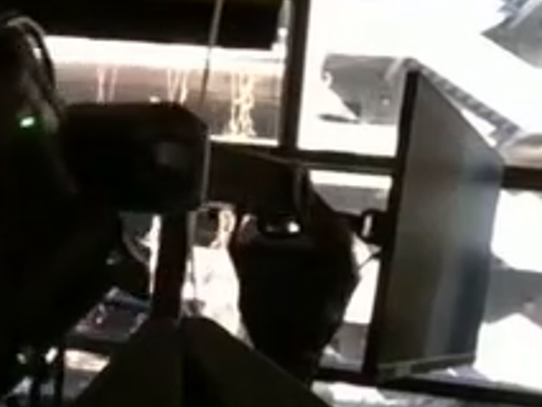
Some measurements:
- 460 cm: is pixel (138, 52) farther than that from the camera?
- No.
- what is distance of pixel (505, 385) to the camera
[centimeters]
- ~329.5 cm.
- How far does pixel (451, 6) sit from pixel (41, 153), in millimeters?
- ~3151 mm.
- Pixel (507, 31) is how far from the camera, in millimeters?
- ~3296 mm.
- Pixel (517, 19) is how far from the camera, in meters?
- ~3.297 m.
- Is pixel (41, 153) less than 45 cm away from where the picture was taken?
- Yes.
